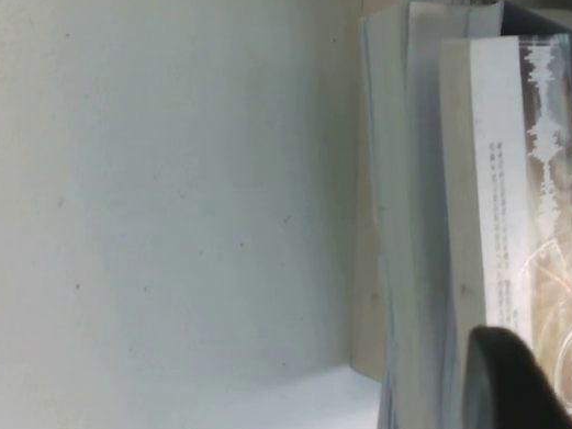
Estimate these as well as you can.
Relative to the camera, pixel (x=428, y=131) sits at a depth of 0.25 m.
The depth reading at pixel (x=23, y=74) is 0.21 m.
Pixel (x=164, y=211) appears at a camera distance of 0.24 m.
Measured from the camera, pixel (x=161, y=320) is 0.24 m away.
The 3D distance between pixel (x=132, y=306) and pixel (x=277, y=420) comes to 0.09 m.
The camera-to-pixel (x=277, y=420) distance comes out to 0.28 m.
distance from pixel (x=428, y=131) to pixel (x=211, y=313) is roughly 0.11 m
